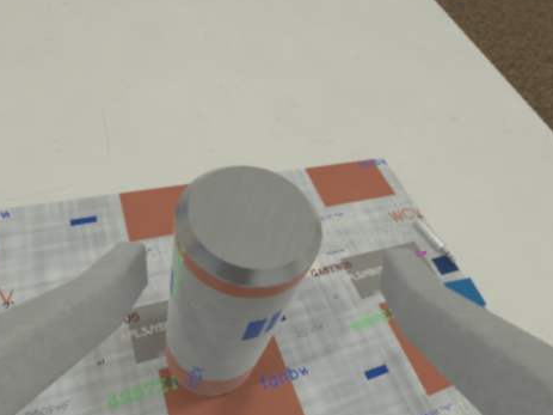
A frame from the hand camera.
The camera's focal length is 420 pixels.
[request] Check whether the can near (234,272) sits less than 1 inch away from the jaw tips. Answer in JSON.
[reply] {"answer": true}
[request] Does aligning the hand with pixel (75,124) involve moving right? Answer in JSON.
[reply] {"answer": false}
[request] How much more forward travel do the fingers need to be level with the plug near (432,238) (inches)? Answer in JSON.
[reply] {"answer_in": 7.9}
